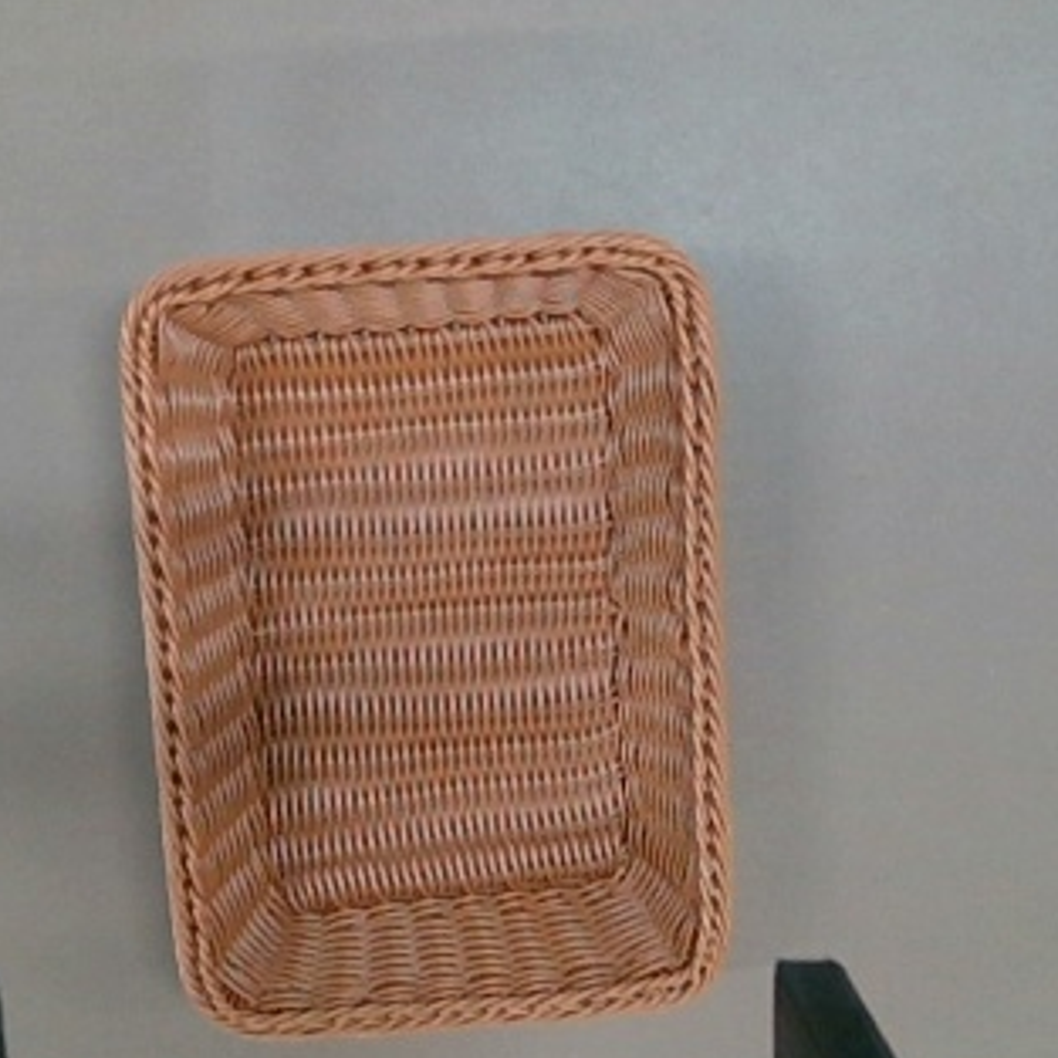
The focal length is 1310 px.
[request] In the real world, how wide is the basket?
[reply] I'd put it at 23.9 centimetres.
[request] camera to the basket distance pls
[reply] The basket sits about 59.0 centimetres away.
